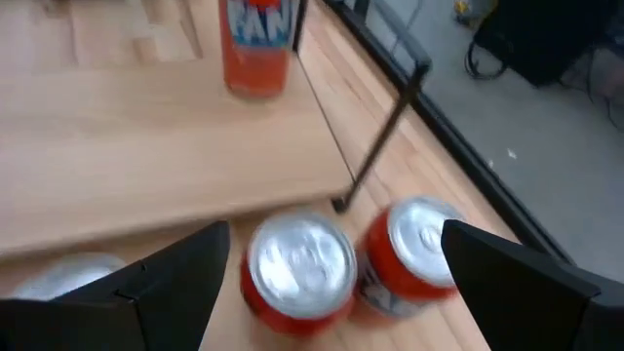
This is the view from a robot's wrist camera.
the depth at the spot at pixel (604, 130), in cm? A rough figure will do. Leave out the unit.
192
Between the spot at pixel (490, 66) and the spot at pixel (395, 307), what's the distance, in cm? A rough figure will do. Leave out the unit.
238
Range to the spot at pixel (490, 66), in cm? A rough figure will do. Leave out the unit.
210
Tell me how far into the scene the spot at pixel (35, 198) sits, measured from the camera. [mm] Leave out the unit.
232
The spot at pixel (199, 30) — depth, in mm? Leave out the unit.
460
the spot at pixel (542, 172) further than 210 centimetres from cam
no
